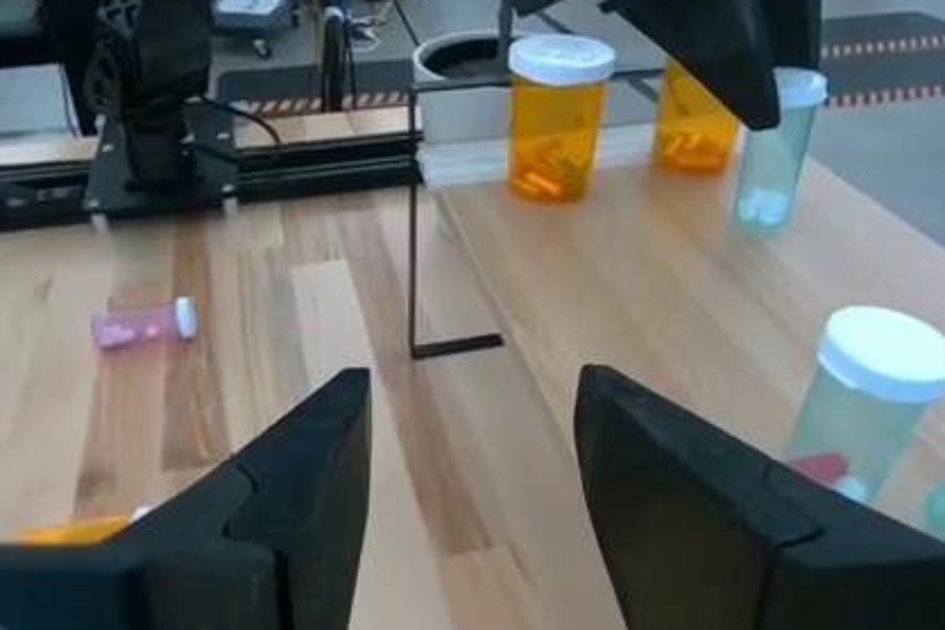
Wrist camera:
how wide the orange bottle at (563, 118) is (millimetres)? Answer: ~40 mm.
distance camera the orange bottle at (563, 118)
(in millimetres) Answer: ~318 mm.
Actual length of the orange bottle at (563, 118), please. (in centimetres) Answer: ~7.4 cm.
